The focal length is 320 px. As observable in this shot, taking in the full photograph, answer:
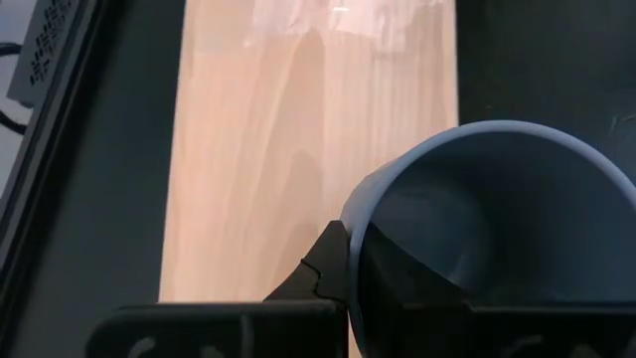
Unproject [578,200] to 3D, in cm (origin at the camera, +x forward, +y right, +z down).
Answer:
(10.3, 8.4, 0.6)

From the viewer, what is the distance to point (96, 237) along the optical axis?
24.4 cm

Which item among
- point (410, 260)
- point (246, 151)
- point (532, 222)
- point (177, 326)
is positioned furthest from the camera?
point (246, 151)

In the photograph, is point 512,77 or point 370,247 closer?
point 370,247

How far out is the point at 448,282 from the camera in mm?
65

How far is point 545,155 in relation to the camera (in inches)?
3.89

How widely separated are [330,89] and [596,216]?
0.15 m

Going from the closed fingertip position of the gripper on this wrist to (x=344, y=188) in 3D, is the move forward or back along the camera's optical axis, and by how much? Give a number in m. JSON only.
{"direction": "forward", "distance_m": 0.088}

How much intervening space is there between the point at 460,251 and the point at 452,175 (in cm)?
3.7

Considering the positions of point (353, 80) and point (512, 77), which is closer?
point (353, 80)

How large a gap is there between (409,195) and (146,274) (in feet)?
0.68

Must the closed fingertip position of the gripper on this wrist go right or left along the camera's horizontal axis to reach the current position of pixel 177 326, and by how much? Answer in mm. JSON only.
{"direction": "left", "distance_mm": 26}

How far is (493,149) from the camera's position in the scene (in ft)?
0.35

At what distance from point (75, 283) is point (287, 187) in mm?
187

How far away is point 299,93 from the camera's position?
0.664ft

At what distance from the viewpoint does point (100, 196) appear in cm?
24.7

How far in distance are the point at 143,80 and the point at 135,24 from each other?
49 millimetres

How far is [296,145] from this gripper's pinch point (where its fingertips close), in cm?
10.2

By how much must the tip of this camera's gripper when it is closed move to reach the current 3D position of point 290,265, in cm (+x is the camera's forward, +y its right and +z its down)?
(8.5, -2.8, 3.1)

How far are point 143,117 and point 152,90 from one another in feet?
0.07

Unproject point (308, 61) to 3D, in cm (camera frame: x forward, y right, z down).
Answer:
(20.5, -0.8, -7.7)

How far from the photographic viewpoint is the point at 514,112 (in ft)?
0.83

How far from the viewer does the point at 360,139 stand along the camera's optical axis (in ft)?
0.66

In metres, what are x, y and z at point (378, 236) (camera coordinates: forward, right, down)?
(0.091, 0.016, 0.015)

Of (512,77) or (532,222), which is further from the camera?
(512,77)

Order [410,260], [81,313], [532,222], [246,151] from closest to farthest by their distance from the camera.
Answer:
[410,260], [532,222], [246,151], [81,313]

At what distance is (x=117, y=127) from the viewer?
0.828ft
